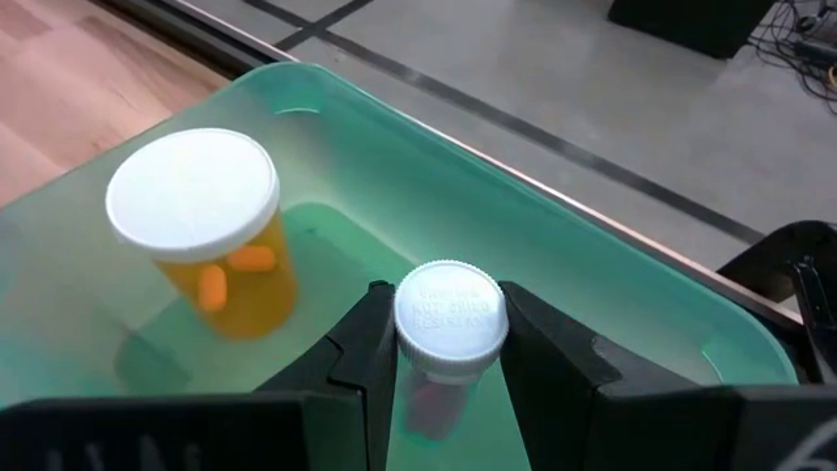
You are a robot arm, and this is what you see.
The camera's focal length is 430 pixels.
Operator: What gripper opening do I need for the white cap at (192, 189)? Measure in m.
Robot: Around 0.043 metres.
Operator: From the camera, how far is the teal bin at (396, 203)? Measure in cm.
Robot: Around 17.6 centimetres.
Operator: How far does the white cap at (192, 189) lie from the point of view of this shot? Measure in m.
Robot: Around 0.115 metres.
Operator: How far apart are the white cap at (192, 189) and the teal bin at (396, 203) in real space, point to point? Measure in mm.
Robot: Around 81 millimetres.
